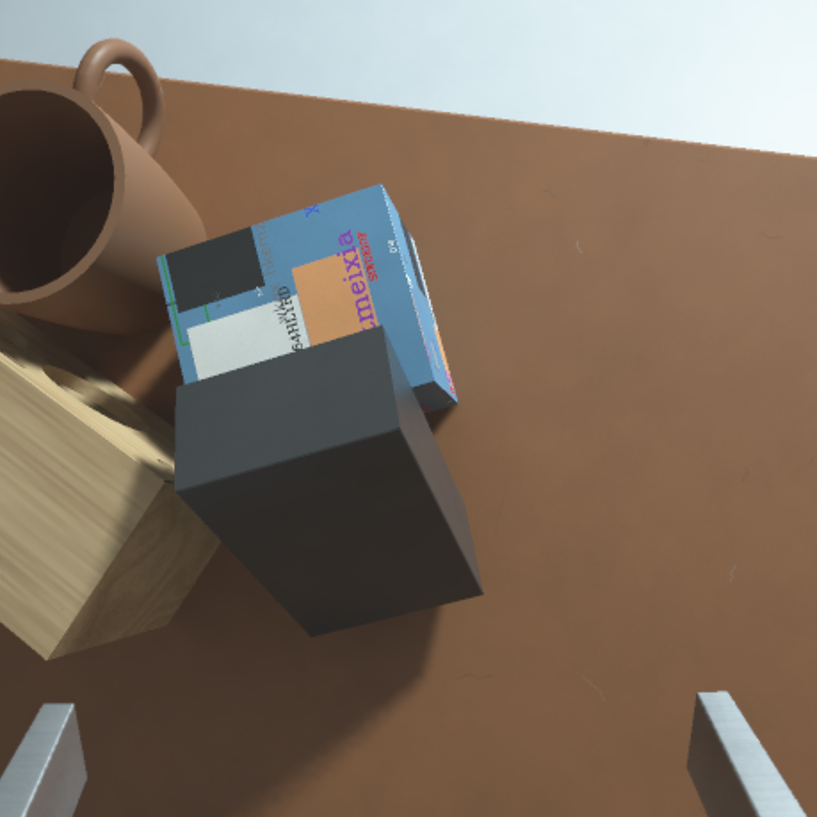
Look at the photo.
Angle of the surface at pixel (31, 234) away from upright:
5°
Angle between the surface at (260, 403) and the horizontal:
30°
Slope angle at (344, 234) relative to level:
0°
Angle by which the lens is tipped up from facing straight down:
11°
